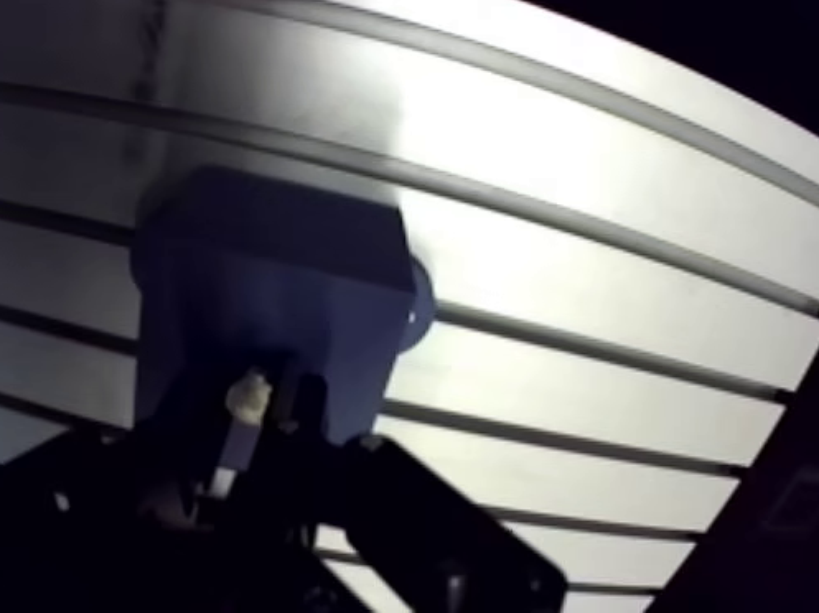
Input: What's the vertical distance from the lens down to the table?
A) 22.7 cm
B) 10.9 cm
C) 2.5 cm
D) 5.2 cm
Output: A
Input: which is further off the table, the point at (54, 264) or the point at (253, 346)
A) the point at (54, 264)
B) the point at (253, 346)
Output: B
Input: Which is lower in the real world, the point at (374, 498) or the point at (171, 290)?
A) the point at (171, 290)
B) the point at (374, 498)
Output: A
